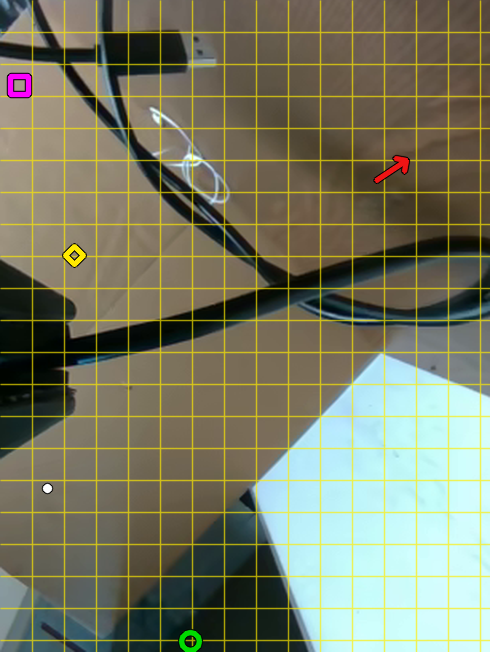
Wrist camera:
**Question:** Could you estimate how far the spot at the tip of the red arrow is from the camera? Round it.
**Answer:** 35 cm.

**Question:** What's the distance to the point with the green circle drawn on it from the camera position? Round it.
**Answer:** 231 cm.

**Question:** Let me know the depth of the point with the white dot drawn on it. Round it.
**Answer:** 91 cm.

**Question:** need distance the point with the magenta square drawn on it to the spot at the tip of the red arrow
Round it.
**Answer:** 72 cm.

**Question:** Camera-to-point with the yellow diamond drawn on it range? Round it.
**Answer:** 87 cm.

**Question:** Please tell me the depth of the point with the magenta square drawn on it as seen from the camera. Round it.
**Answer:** 84 cm.

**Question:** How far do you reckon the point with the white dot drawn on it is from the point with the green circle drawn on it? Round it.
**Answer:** 184 cm.

